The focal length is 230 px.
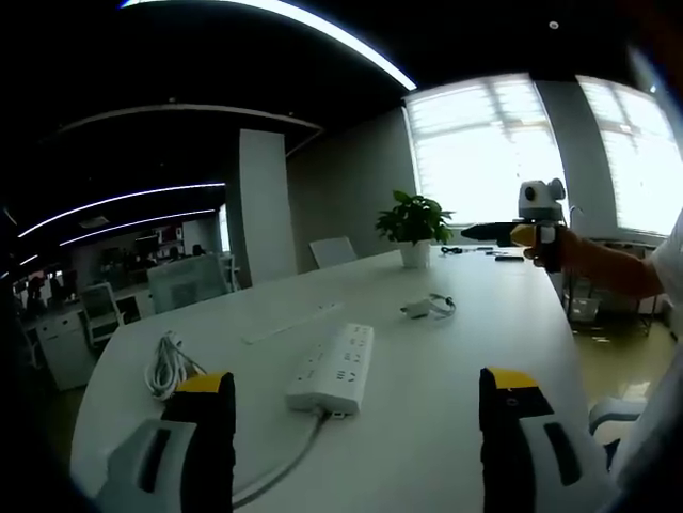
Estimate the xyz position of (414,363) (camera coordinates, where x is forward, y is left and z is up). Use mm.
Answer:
(303, -93, -141)

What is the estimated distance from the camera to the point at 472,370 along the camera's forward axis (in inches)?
10.18

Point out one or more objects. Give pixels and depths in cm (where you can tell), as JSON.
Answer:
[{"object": "coiled white cable", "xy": [168, 366]}, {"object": "white desk", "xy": [448, 374], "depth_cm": 26.2}, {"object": "white power strip", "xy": [333, 372], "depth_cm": 25.7}, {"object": "potted plant", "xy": [414, 228], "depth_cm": 97.6}, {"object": "flat white bar", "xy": [290, 325], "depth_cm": 50.1}]

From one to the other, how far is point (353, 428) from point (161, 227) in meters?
6.127

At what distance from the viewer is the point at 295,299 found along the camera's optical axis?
720 mm

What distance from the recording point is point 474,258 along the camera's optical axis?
3.676ft

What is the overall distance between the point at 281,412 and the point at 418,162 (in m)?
2.781

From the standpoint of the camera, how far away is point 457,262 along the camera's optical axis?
103.9cm

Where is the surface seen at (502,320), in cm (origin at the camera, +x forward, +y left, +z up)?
(37.9, -30.9, -10.6)

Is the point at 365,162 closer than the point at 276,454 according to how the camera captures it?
No

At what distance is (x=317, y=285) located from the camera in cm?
88.7

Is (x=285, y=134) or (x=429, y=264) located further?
(x=285, y=134)

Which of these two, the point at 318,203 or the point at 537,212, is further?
the point at 318,203

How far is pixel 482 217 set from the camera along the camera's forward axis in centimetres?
208.4

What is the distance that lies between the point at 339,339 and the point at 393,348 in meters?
0.093

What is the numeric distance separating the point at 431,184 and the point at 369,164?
92.6 cm

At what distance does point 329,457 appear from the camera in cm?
15.6

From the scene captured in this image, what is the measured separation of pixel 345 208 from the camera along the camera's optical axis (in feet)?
10.628
